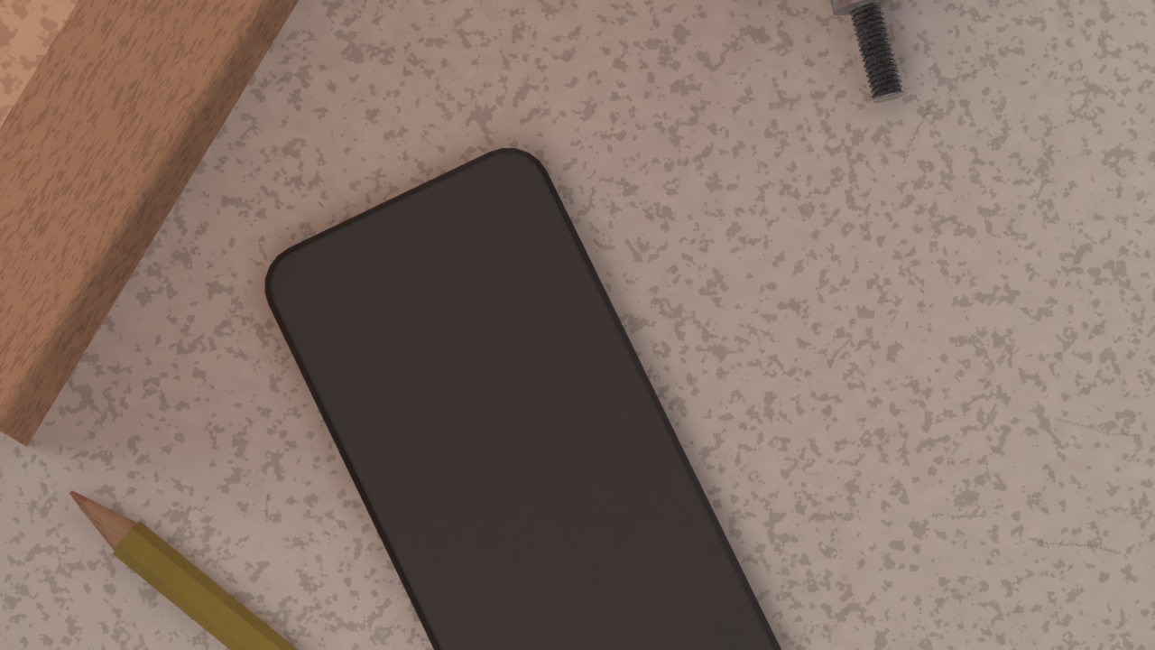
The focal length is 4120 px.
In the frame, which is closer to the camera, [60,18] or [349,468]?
[60,18]

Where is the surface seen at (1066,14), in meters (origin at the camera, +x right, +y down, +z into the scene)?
(0.116, -0.074, 0.980)

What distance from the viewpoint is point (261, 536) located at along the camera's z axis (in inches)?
37.94

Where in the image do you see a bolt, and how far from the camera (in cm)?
(873, 46), 96.8 cm

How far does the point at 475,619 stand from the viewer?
95.3cm

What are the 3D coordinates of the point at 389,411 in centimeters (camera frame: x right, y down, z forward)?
(-4.4, 2.0, 95.9)

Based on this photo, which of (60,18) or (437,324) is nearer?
(60,18)

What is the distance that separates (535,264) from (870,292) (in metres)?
0.080

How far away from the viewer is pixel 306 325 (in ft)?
3.154

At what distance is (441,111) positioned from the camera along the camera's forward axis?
976mm

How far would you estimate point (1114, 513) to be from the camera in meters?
0.965

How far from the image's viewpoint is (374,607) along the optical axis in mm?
962

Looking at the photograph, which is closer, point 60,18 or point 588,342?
point 60,18

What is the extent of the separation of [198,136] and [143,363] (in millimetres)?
57

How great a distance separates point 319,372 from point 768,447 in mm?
107

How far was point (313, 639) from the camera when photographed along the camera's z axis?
961mm

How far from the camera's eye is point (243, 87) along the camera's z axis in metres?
0.973

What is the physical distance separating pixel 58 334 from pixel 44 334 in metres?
0.016
